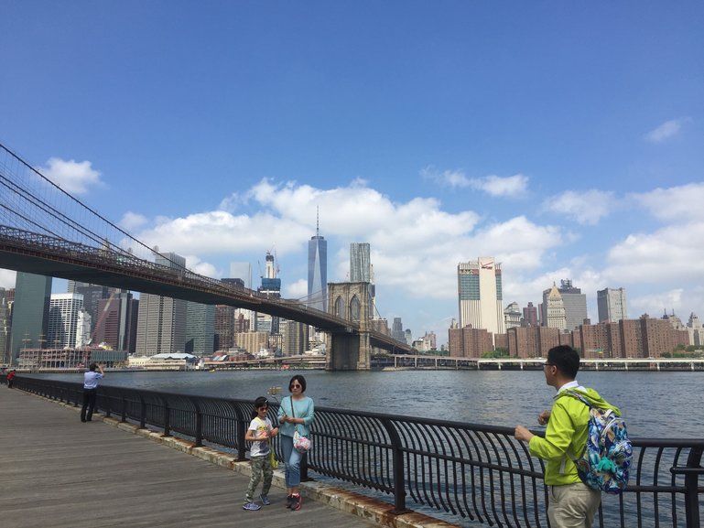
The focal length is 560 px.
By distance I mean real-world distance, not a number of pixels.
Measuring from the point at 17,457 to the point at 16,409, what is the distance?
13.9 meters

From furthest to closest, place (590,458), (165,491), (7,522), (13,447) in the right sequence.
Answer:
(13,447) → (165,491) → (7,522) → (590,458)

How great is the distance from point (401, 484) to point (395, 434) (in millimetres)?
562

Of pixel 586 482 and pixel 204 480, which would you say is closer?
pixel 586 482

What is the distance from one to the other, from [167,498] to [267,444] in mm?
1557

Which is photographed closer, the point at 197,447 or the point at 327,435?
the point at 327,435

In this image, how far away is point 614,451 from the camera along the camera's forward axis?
3480mm

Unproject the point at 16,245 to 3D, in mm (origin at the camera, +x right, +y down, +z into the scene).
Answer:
(-29306, -1601, 49156)

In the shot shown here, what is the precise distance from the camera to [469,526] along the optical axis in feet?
35.1

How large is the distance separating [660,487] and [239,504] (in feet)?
16.3

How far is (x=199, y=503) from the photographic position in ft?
23.8

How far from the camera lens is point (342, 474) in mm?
8031

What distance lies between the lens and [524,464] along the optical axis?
16453 mm

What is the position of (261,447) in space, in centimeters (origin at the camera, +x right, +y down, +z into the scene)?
(-119, 240, 735)

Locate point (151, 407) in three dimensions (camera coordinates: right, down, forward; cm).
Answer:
(-521, 373, 1460)

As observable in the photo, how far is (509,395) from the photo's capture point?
2272 inches

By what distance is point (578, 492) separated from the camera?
3633mm

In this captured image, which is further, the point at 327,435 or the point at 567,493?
the point at 327,435

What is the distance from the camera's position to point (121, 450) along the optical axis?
11781 millimetres

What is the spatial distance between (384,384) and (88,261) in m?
42.6

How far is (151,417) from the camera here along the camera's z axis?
1464cm

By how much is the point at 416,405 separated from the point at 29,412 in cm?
2854

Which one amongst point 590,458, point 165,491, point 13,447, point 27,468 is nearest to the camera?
point 590,458
